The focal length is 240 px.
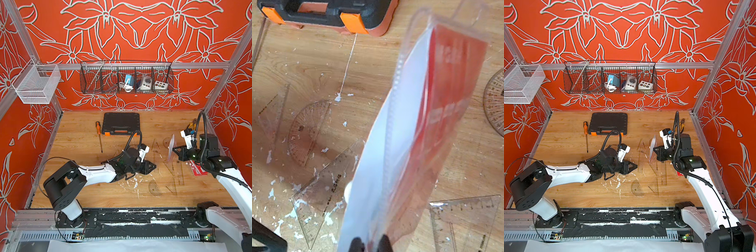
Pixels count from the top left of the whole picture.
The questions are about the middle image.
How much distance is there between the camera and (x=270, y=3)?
420mm

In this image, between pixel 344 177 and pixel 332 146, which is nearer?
pixel 344 177

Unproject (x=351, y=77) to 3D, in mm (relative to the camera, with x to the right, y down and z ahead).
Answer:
(-41, -71, 372)

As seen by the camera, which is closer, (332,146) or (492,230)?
(492,230)

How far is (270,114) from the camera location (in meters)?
0.41

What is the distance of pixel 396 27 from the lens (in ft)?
1.22

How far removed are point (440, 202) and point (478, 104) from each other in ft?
0.37

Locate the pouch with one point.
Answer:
(422, 124)

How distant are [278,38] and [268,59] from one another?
46 mm

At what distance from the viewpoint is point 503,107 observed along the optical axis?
10.98 inches

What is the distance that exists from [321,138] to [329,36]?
0.571 feet

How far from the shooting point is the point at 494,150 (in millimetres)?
268

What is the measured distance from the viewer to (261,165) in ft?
1.25

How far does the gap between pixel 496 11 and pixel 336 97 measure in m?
0.25

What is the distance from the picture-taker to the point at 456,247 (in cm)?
25.4

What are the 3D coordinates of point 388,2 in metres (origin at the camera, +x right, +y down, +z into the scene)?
(0.014, -0.170, 0.347)

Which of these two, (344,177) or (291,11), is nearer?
(344,177)

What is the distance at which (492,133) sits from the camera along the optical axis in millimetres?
274
